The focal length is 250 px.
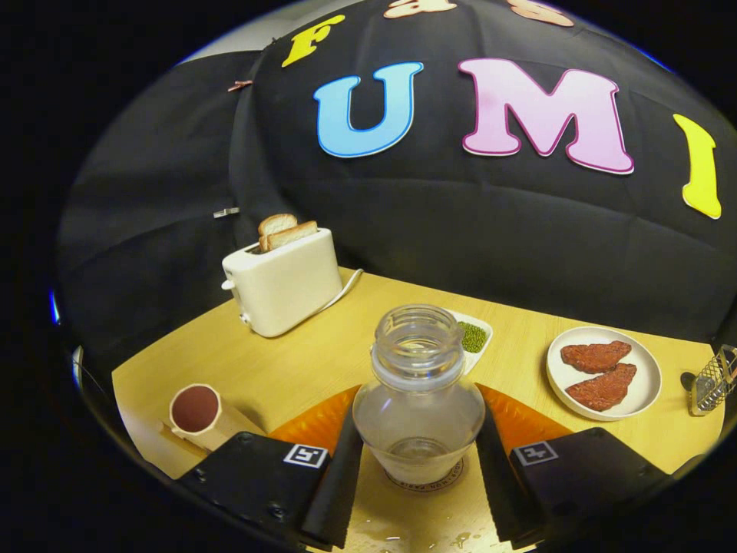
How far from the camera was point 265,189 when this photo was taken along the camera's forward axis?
0.885 metres

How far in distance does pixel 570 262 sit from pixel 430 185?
34.7 centimetres

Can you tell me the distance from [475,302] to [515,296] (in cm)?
9.9

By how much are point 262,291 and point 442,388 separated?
0.376 meters

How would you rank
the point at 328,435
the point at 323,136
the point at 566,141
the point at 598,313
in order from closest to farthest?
the point at 328,435 < the point at 566,141 < the point at 598,313 < the point at 323,136

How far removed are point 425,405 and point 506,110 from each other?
0.548 metres

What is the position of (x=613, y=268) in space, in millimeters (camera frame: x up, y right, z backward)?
(27, 474, -321)

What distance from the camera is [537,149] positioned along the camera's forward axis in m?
0.333

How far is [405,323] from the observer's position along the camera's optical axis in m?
0.096

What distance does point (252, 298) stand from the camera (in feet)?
1.308

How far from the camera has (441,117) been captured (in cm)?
41.1

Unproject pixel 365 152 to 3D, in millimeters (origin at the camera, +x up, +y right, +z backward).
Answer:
(345, -24, -547)

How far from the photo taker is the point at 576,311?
0.400 m

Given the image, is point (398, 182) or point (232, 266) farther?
point (398, 182)

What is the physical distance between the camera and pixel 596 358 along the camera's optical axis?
0.228 m

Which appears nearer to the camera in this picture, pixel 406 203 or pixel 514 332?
pixel 514 332

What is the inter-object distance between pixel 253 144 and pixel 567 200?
1.116m

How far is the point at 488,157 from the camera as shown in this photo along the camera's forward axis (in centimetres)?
39.7

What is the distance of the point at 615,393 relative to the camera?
15.9cm

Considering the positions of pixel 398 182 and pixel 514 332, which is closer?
pixel 514 332

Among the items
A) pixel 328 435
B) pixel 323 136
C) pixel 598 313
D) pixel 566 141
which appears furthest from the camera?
pixel 323 136

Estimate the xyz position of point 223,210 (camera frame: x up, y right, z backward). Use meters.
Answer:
(0.339, -0.674, -0.963)

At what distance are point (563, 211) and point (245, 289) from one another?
59.4cm
